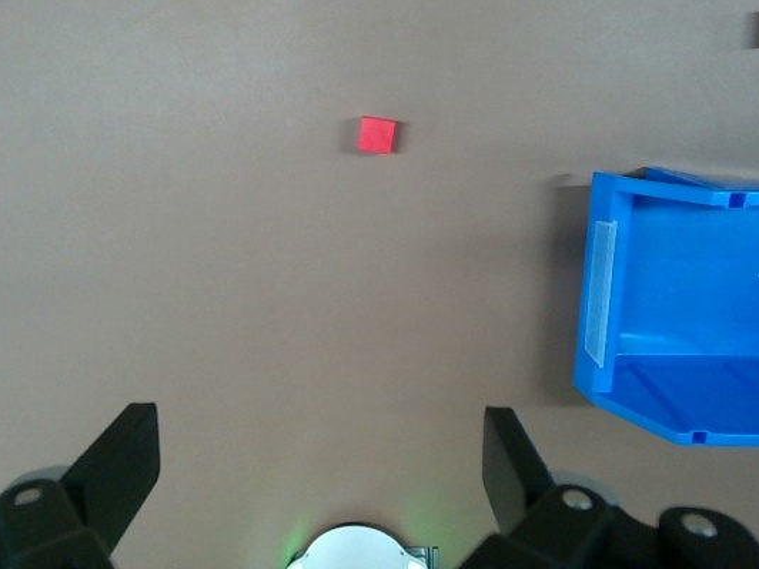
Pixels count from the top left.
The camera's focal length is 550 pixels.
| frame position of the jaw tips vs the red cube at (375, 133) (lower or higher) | Lower. |
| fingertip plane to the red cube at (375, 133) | 42.4 cm. |
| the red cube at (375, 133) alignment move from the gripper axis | 2.9 cm right, 12.9 cm up. |
